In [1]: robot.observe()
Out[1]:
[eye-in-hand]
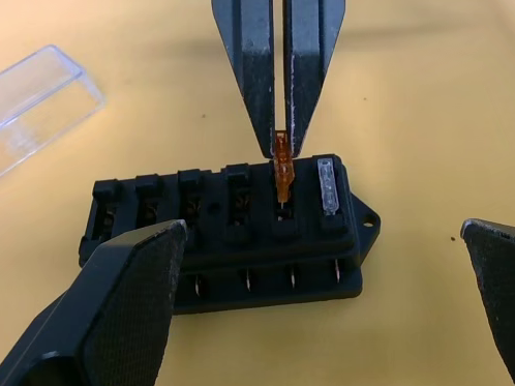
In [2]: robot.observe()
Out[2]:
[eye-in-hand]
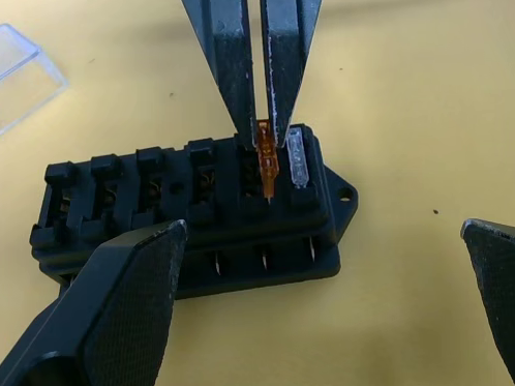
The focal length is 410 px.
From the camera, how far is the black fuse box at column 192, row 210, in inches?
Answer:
approx. 4.5 inches
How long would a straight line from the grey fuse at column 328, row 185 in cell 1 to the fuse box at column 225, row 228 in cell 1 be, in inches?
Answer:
approx. 1.4 inches
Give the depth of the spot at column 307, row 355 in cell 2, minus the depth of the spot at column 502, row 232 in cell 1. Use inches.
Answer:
1.5 inches
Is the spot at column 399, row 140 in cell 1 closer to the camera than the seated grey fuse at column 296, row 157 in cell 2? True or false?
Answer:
false
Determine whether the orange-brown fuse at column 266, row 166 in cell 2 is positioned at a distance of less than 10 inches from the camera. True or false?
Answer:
true
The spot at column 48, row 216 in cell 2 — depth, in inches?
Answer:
approx. 5.1 inches
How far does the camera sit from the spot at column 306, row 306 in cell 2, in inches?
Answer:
approx. 5.0 inches
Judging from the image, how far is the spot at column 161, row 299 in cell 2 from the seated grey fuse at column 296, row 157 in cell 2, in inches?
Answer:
approx. 2.2 inches
